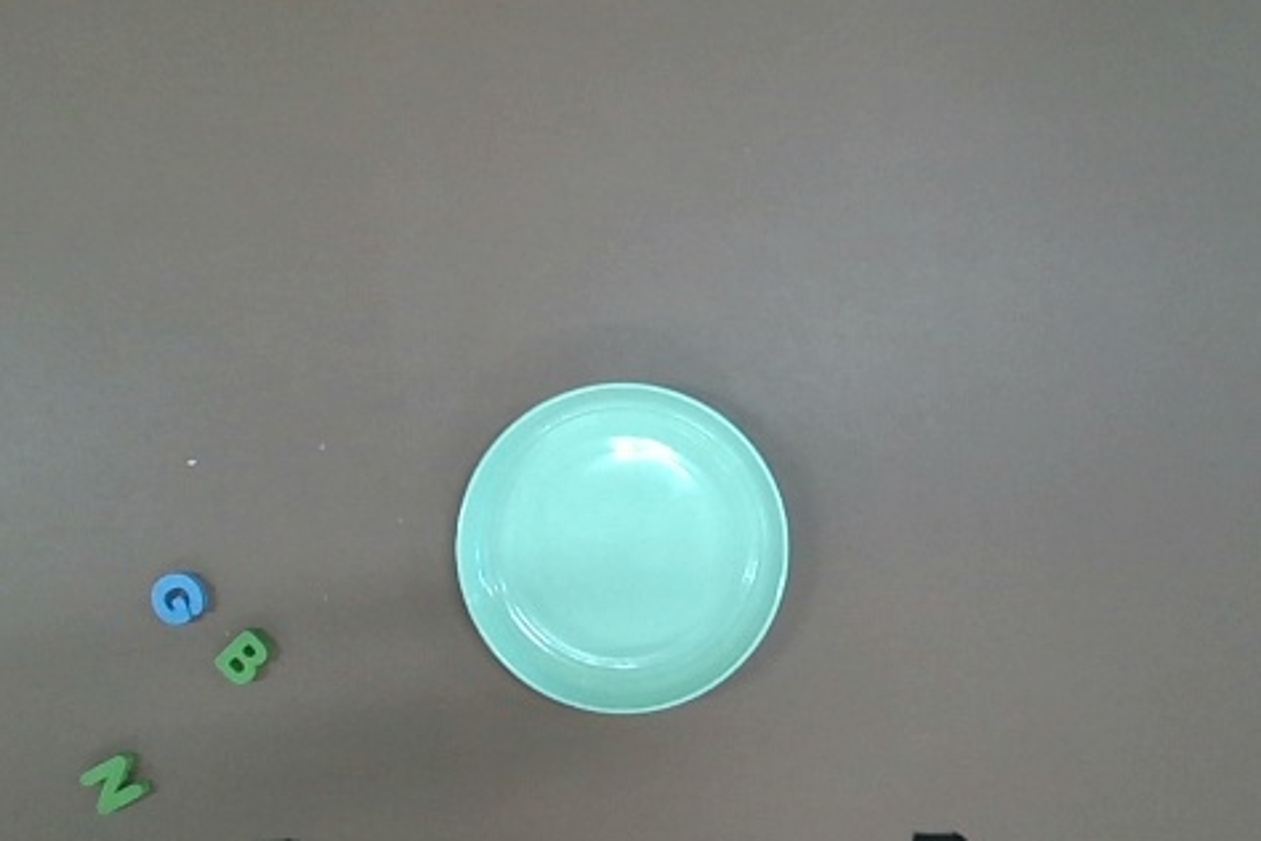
Tell me the width of the green plate in the real world. Tell me briefly.
Best guess: 196 mm.
Camera-to-green plate range? Answer in a sentence.
The green plate sits about 634 mm away.
